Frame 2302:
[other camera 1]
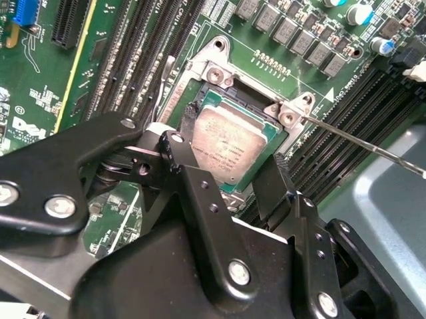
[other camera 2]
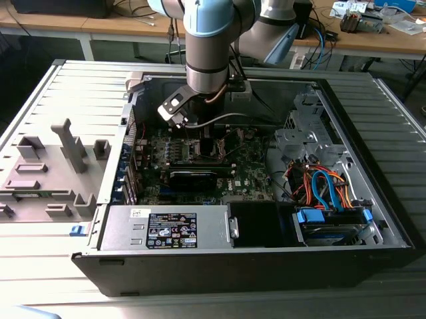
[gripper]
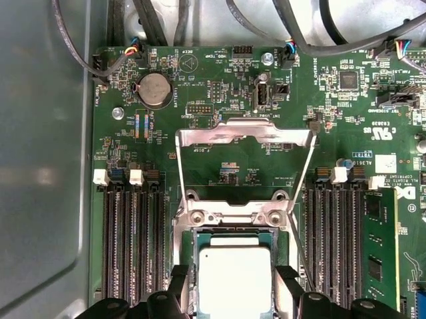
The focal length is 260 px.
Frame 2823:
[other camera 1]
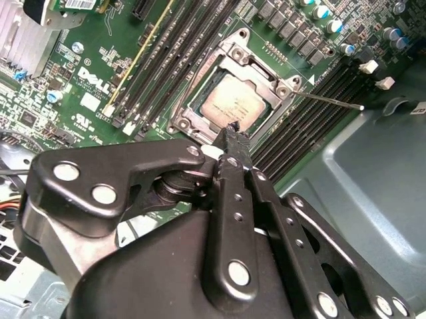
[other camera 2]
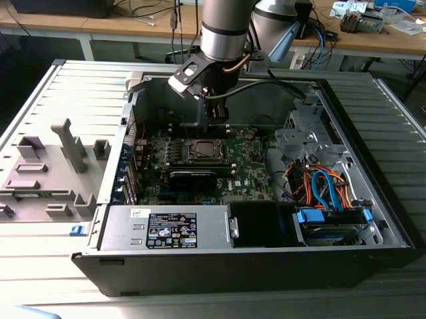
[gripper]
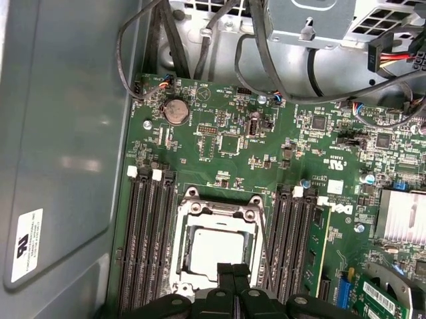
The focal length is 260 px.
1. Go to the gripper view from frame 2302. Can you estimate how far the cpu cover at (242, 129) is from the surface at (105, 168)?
The 3D distance between the surface at (105, 168) and the cpu cover at (242, 129) comes to 9.8 centimetres.
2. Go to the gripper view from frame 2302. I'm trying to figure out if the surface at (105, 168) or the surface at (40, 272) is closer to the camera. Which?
Depth-wise, of the surface at (105, 168) and the surface at (40, 272), the nearer is the surface at (40, 272).
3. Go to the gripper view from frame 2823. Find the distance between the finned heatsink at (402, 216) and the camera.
The z-distance from the camera to the finned heatsink at (402, 216) is 21.7 centimetres.
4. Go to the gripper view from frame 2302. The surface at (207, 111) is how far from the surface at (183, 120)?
Going straight from the surface at (183, 120) to the surface at (207, 111) covers 1.6 centimetres.
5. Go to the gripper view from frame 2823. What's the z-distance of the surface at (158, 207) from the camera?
The distance from the camera to the surface at (158, 207) comes out to 22.5 centimetres.
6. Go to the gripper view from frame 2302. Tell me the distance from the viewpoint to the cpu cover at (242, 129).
The z-distance from the camera to the cpu cover at (242, 129) is 11.1 centimetres.
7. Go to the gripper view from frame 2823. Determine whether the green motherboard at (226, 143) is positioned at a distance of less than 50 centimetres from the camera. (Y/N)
Y
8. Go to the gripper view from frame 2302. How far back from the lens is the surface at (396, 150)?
From where the picture was taken, the surface at (396, 150) is about 16.4 centimetres away.
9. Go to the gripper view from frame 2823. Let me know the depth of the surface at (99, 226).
The distance between the lens and the surface at (99, 226) is 20.2 centimetres.
